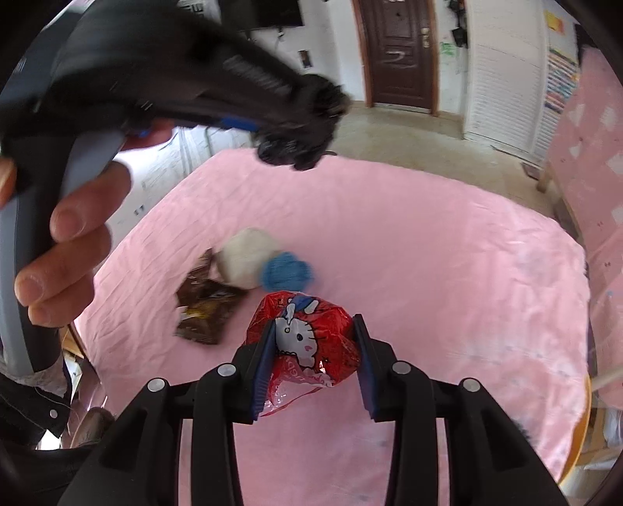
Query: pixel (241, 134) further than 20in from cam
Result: yes
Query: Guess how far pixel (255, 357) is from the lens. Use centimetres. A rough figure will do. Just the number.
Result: 8
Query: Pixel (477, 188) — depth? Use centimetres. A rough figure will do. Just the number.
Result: 21
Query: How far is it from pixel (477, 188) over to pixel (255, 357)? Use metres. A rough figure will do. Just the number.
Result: 0.27
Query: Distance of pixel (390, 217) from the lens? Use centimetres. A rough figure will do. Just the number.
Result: 21
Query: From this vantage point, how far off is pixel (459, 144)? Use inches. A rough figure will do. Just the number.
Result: 66
